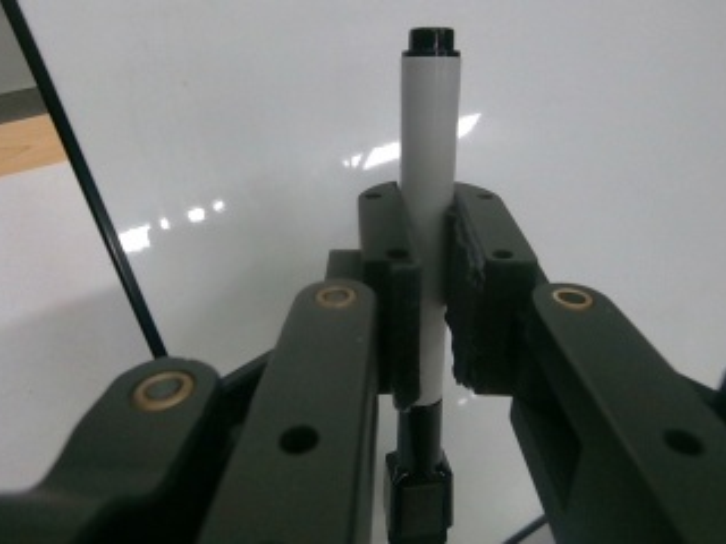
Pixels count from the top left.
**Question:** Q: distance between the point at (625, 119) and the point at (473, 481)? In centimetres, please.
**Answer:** About 13.8 centimetres

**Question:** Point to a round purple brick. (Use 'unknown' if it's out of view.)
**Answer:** unknown

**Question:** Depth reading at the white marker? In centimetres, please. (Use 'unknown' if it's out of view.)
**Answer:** About 10.6 centimetres

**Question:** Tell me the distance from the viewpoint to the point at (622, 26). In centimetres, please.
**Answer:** About 17.9 centimetres

